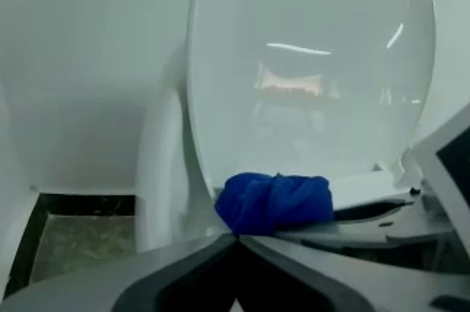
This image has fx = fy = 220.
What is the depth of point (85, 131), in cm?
48.2
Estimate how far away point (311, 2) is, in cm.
19.9
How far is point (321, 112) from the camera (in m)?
0.246
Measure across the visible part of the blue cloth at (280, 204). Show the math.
Real size ≈ 8.8 cm
Edge pixels: (215, 204), (332, 204)
Apparent size = 332 - 215 = 117 px
